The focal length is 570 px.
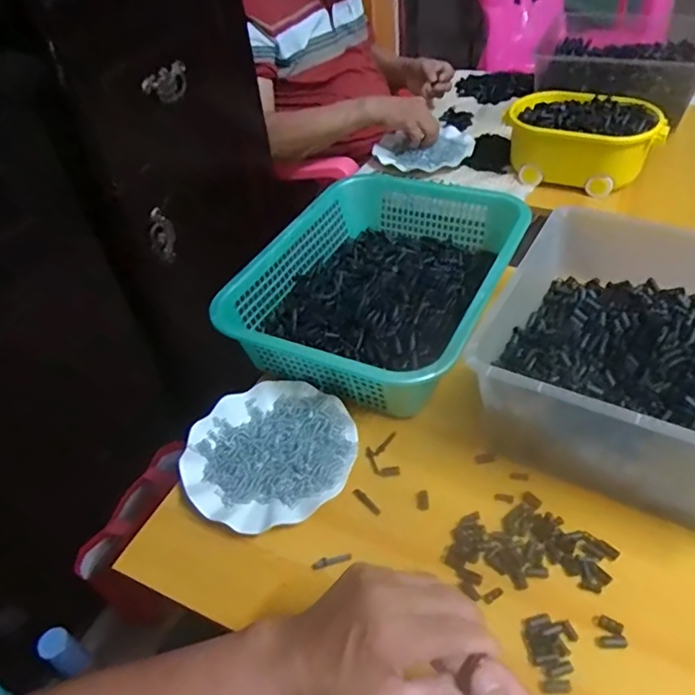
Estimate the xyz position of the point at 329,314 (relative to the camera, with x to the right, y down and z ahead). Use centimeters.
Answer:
(-2.3, -4.1, 69.7)

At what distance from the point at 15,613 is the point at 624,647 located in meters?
0.836

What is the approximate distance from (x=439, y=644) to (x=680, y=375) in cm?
42.4

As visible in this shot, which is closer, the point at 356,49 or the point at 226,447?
the point at 226,447

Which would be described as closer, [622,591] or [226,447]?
[622,591]

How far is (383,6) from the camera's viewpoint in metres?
1.687

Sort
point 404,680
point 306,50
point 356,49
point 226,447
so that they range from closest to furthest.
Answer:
point 404,680 < point 226,447 < point 306,50 < point 356,49

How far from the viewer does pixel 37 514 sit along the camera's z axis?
2.681 ft

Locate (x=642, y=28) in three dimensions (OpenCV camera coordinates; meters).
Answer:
(0.911, -0.984, 1.743)

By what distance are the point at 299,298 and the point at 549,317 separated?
30.5 cm

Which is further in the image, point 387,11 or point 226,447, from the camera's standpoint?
point 387,11

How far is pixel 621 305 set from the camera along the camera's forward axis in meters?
0.638

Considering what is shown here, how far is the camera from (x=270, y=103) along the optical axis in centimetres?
107.9

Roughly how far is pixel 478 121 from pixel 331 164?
0.344 m

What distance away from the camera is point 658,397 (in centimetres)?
59.2

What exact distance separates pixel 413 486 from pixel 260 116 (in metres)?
0.725

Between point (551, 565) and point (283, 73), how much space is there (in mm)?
1005

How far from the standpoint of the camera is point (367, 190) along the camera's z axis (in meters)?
0.844

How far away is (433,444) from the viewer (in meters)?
0.608

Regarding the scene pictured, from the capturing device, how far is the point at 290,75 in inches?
44.30

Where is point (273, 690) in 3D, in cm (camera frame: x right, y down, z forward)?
(-4.6, 21.3, 35.1)

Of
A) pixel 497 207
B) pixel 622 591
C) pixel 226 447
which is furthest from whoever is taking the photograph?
pixel 497 207

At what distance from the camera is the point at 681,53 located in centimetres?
114.4
